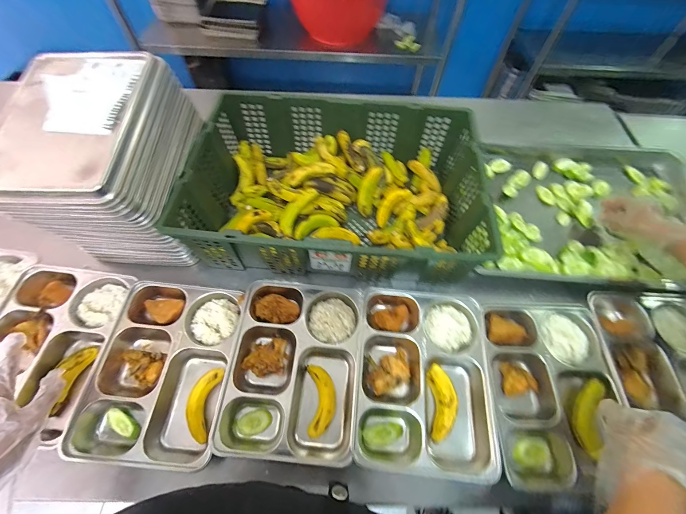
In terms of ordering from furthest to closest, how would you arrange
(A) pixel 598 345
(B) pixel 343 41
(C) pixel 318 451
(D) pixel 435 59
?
(B) pixel 343 41 → (D) pixel 435 59 → (A) pixel 598 345 → (C) pixel 318 451

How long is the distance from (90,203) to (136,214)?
0.181ft

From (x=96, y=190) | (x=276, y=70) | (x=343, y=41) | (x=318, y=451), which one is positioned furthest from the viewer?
(x=276, y=70)

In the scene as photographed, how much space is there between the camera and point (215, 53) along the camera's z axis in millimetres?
1685

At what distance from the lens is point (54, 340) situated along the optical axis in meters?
0.502

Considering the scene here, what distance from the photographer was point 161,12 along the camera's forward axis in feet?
5.327

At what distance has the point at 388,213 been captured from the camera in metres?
0.669

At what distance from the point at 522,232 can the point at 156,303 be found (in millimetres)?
787

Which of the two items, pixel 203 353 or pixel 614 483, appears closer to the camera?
pixel 614 483

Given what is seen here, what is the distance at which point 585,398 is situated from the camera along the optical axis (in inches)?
19.61

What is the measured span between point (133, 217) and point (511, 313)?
677mm

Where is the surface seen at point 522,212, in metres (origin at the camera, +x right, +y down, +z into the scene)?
(0.455, -0.113, 0.737)

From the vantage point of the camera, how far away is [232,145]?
697 mm

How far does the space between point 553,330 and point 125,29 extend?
217.0cm

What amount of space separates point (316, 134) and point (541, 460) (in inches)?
30.62

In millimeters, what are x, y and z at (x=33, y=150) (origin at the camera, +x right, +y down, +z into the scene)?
(-426, -145, 399)

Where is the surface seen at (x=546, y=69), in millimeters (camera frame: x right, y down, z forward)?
(1136, -1046, 1621)

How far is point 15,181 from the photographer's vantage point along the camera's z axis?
1.308 ft

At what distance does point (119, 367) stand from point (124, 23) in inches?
71.41

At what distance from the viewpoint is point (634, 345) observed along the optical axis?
53.5 centimetres

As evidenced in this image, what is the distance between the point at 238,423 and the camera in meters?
0.475

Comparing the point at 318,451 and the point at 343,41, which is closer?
the point at 318,451
